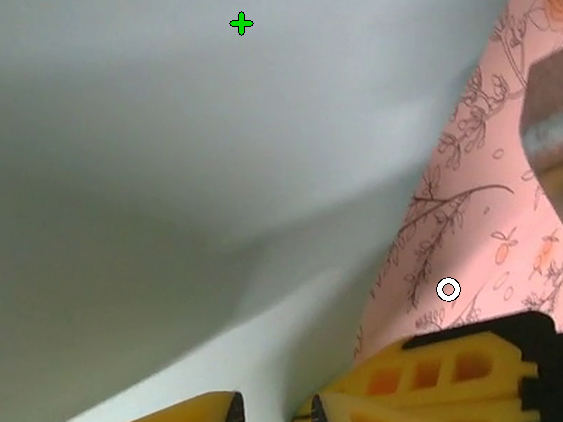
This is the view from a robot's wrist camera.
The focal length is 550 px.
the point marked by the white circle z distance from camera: 7.4 in
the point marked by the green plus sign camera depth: 4.3 in
